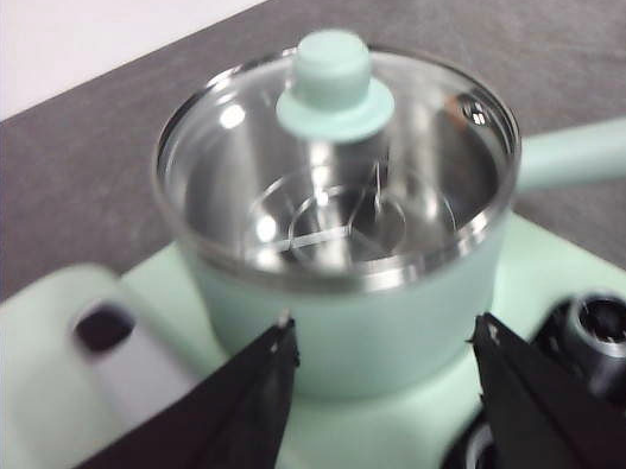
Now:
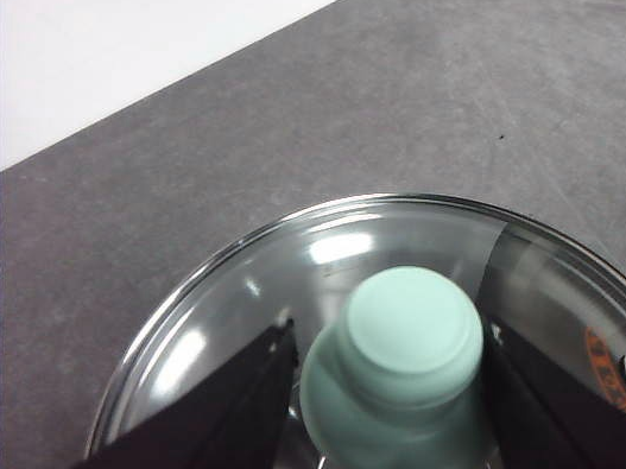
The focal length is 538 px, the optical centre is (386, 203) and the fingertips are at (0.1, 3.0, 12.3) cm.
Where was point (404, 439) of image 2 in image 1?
[336, 118]
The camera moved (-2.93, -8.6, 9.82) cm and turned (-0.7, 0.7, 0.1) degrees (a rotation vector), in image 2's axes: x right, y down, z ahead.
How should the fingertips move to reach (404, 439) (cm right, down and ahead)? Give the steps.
In image 1: (336, 118)
Lens distortion: small
With the camera's turn undone = (336, 118) rotated by (0.7, -0.7, -0.1) degrees = (329, 111)
Disparity in y = 111 - 439 = -328 px
Pixels from centre = 111 - 203 = -92 px
Depth = (focal length × move down - pixels from centre × move ahead) / disparity = (538 × (-8.6) - (-92) × 9.82) / (-328) = (-4626.8 - (-903.44)) / (-328) = -3723.36 / (-328) = 11.4 cm
Right of the camera = (x - centre x) × depth / focal length = (404 - 386) × 11.4 / 538 = 0.4 cm
Down from the camera = (y - centre y) × depth / focal length = (439 - 203) × 11.4 / 538 = 5.0 cm
Offset = (right, down, depth) - fingertips = (0.4, 5.0, 11.4) - (0.1, 3.0, 12.3) = (0.3, 2.0, -0.9) cm
Between the fingers? maybe
